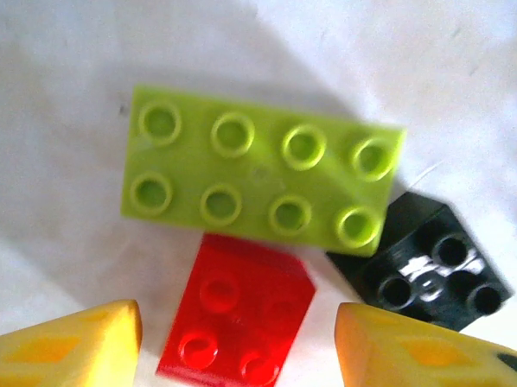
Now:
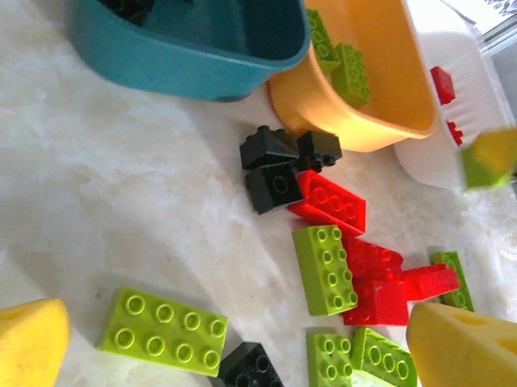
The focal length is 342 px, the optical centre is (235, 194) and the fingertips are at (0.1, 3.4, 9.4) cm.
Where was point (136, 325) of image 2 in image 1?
[170, 165]
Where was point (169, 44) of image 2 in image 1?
out of view
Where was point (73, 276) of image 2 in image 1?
[68, 81]
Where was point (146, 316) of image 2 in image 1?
[191, 145]
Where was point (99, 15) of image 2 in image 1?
out of view
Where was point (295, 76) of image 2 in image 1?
out of view
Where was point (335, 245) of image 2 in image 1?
out of view
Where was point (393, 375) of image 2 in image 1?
out of view
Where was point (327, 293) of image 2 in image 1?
out of view
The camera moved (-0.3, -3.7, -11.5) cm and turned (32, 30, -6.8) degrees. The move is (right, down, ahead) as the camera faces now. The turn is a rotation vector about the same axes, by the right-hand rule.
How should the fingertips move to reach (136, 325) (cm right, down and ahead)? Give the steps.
In image 1: (170, 165)
Lens distortion: small
Corrected for the turn = (170, 165) rotated by (-32, -30, 6.8) degrees = (-101, 372)
Shift in x = -101 − 136 = -237 px
Pixels from centre = -101 − 235 = -336 px
Depth = (focal length × move right − pixels from centre × move ahead) ÷ shift = (342 × (-0.3) − (-336) × (-11.5)) ÷ (-237) = (-102.6 − 3864) ÷ (-237) = -3966.6 ÷ (-237) = 16.7 cm
Right of the camera = (x − centre x) × depth ÷ focal length = (136 − 235) × 16.7 ÷ 342 = -4.8 cm
Down from the camera = (y − centre y) × depth ÷ focal length = (325 − 194) × 16.7 ÷ 342 = 6.4 cm
From the fingertips = (right, down, depth) − fingertips = (-4.8, 6.4, 16.7) − (0.1, 3.4, 9.4) = (-4.9, 3.0, 7.3) cm
Would closing now pinch that exact spot? no
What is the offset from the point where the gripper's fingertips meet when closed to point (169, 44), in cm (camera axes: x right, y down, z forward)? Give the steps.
In image 1: out of view, so can't triangulate
Estimated depth ≈ 17.6 cm
Right of the camera = (x − centre x) × depth ÷ focal length = (169 − 235) × 17.6 ÷ 342 = -3.4 cm
Down from the camera = (y − centre y) × depth ÷ focal length = (44 − 194) × 17.6 ÷ 342 = -7.7 cm
From the fingertips = (right, down, depth) − fingertips = (-3.4, -7.7, 17.6) − (0.1, 3.4, 9.4) = (-3.5, -11.1, 8.2) cm
Would closing now pinch that exact spot? no
